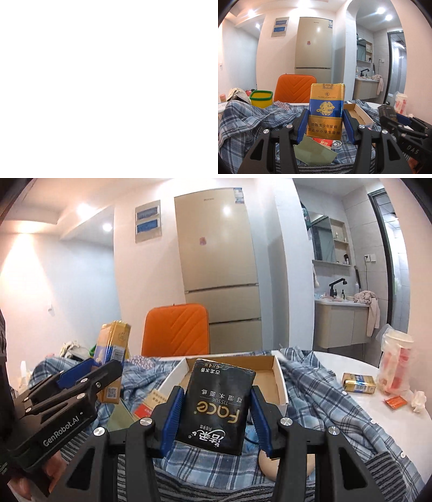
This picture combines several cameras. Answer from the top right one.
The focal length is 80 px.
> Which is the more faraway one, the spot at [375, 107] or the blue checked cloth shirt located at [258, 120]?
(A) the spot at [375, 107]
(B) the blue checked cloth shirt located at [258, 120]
A
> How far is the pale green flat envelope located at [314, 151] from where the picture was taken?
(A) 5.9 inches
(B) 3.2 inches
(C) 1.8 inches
A
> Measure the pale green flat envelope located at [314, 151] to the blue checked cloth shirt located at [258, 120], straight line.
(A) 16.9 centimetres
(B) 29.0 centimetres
A
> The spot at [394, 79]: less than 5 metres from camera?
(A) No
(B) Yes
B
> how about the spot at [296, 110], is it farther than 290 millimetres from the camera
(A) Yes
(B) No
A
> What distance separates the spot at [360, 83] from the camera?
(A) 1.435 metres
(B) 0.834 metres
A
